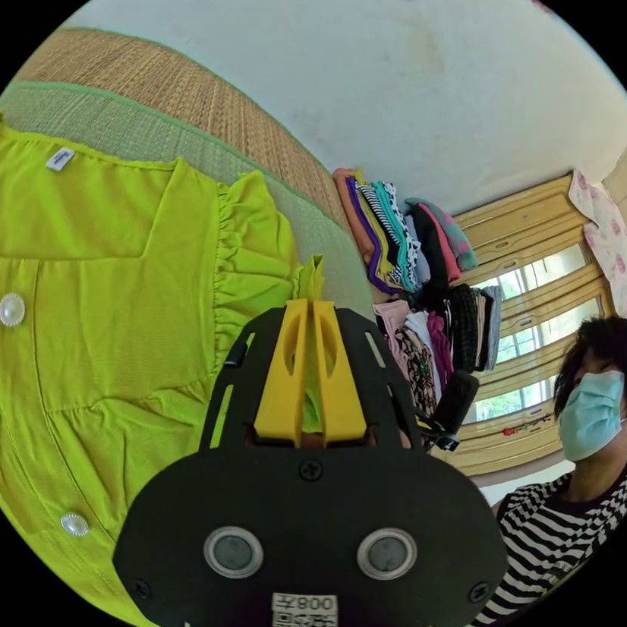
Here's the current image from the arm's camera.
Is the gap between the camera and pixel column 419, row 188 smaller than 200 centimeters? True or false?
true
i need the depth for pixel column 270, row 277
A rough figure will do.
around 22 centimeters
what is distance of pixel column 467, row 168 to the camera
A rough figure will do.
around 75 centimeters
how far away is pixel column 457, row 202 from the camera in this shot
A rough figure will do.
around 105 centimeters
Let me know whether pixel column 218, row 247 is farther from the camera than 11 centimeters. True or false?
true
